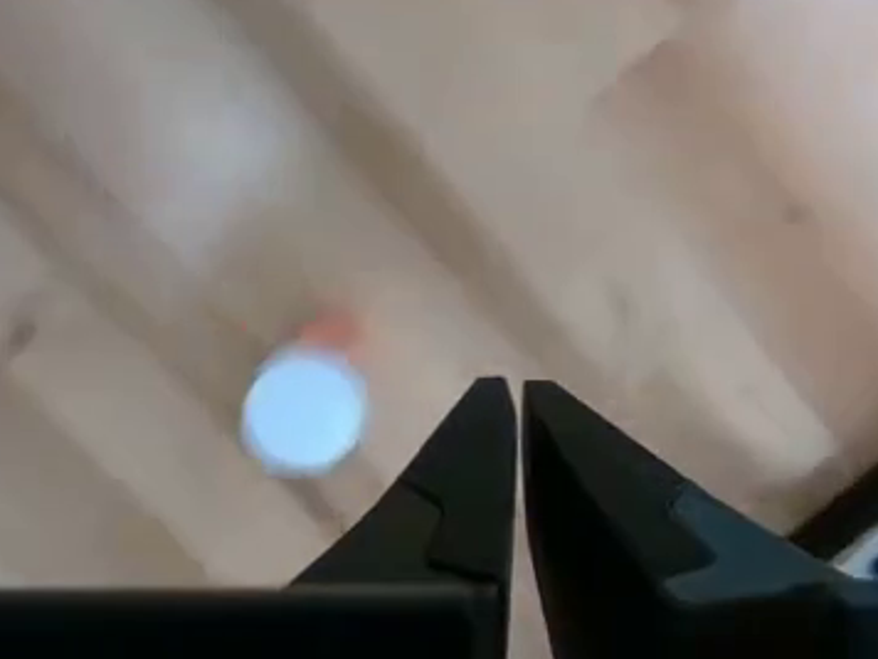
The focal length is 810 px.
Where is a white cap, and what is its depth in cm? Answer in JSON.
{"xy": [302, 423], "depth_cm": 18.1}
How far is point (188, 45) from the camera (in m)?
0.227
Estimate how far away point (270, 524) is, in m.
0.248
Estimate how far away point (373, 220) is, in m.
0.237
